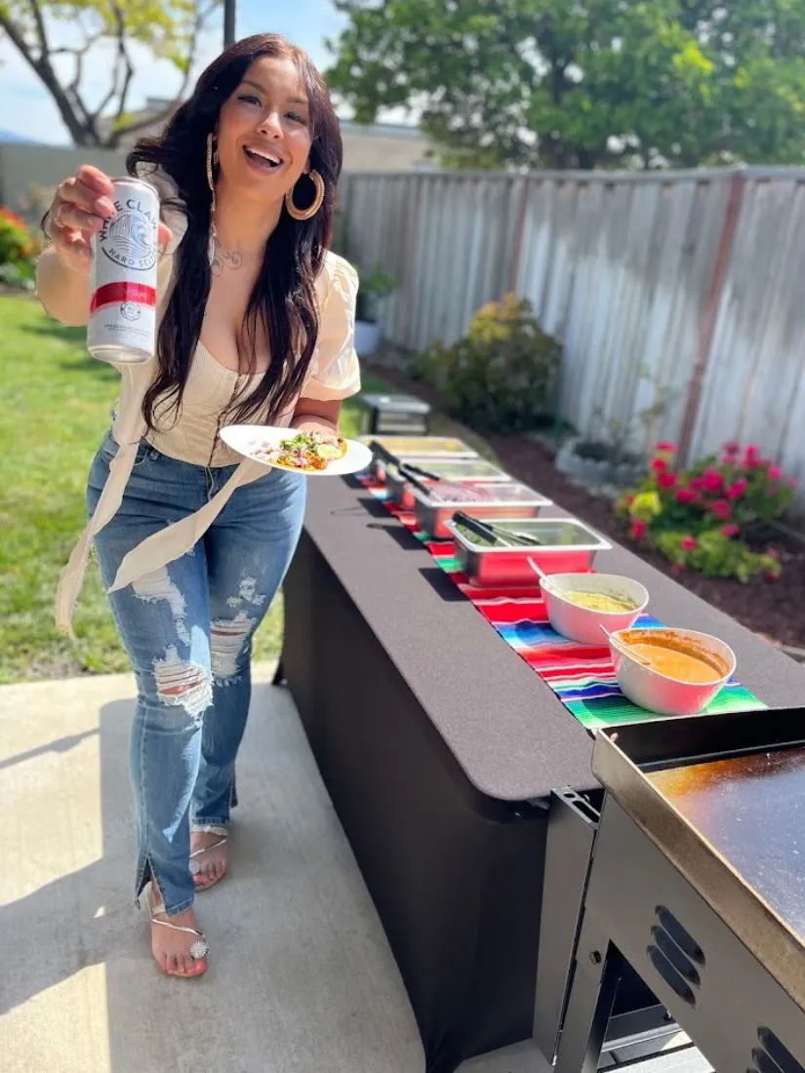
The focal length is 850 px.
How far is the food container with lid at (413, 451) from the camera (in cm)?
277.7
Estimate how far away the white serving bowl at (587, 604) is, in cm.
180.6
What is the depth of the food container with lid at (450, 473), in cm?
255.9
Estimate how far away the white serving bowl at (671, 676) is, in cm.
152.6
